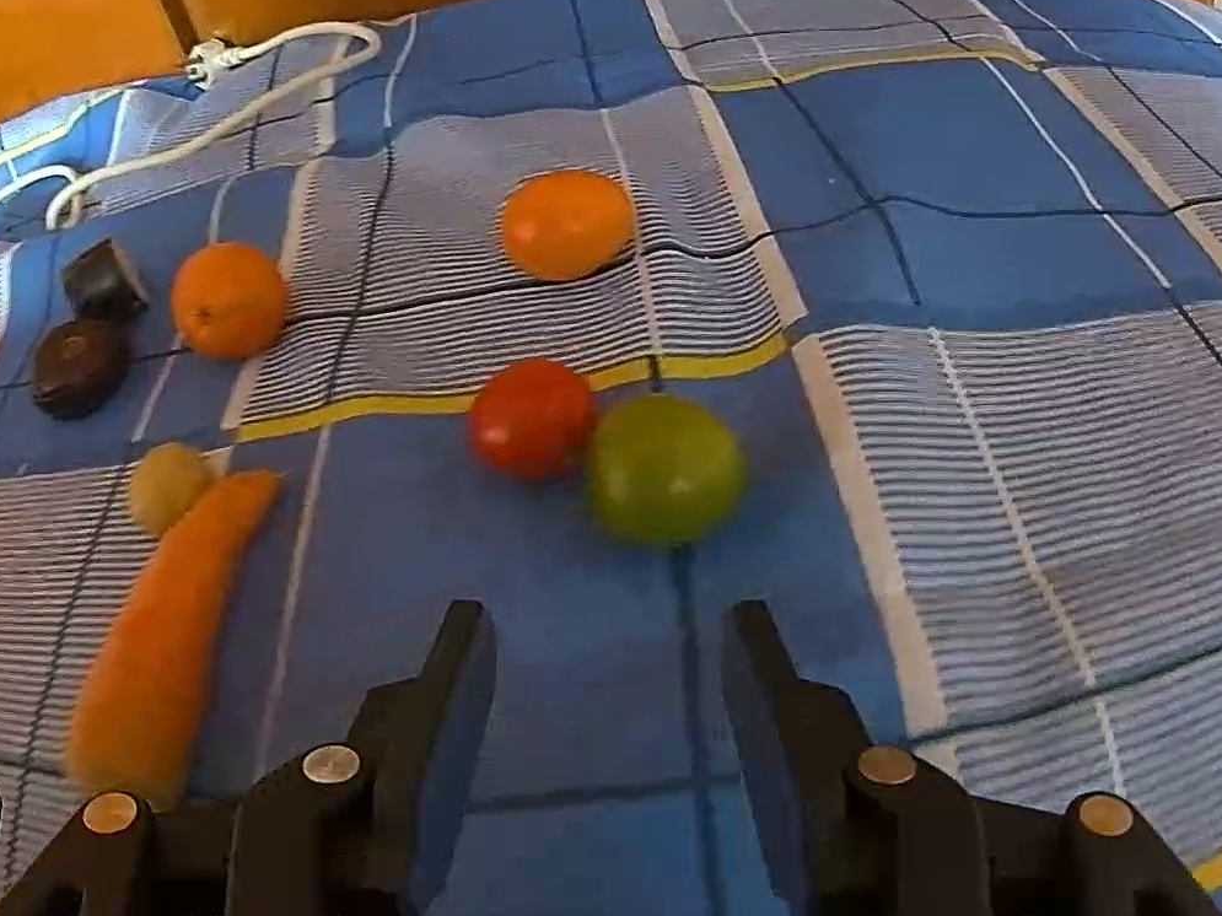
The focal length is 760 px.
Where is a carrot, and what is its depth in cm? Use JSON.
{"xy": [141, 700], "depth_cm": 12.9}
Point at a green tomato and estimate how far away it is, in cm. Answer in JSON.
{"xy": [667, 468], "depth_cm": 14.9}
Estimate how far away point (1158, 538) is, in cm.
13.9
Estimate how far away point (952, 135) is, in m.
0.245
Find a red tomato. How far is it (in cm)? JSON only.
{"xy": [531, 423], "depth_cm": 17.1}
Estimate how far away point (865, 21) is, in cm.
32.2
